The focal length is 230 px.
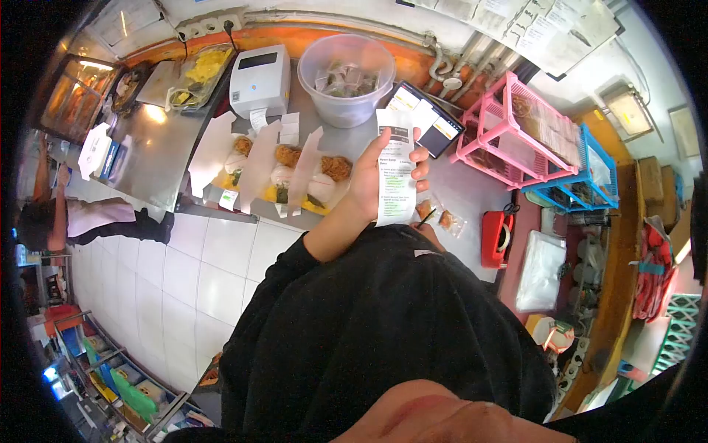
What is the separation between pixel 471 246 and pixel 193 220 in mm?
1797

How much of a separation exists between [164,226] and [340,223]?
177.2 cm

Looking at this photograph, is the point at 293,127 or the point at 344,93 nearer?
the point at 344,93

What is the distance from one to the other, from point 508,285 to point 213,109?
124.1 cm

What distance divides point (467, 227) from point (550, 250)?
405 mm

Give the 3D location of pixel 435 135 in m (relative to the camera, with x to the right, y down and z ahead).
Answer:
(0.236, -0.301, 0.669)

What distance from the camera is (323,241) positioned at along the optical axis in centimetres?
36.4

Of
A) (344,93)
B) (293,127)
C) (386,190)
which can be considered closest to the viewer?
(386,190)

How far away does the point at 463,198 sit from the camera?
0.719 m

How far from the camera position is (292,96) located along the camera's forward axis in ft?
2.233

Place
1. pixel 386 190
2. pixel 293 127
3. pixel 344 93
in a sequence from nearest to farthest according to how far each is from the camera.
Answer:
pixel 386 190 < pixel 344 93 < pixel 293 127

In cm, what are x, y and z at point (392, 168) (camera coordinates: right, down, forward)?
(4.0, -8.1, 30.3)

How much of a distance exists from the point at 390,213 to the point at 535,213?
2.483 ft

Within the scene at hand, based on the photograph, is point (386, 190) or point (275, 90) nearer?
point (386, 190)

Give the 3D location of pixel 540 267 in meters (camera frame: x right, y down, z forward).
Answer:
(0.688, 0.154, 0.668)

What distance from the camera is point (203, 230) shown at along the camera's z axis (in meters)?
1.402

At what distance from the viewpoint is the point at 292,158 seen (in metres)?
0.612

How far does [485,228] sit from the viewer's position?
2.341 feet

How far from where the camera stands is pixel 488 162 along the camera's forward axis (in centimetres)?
70.3

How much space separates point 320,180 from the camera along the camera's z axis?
26.37 inches

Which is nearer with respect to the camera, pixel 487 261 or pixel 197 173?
pixel 197 173

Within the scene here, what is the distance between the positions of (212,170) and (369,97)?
0.510 metres

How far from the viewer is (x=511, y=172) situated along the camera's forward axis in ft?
2.431
